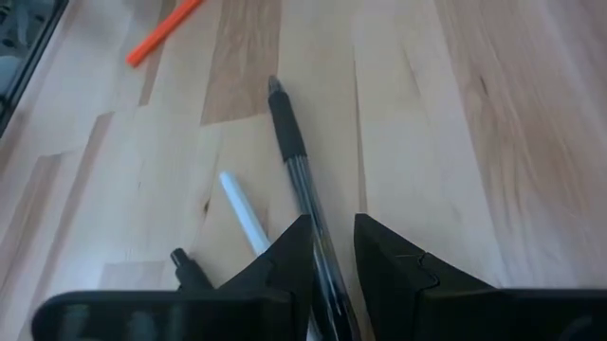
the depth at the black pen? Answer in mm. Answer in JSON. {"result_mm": 107}
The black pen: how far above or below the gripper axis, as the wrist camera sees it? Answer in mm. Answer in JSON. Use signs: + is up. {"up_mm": -25}
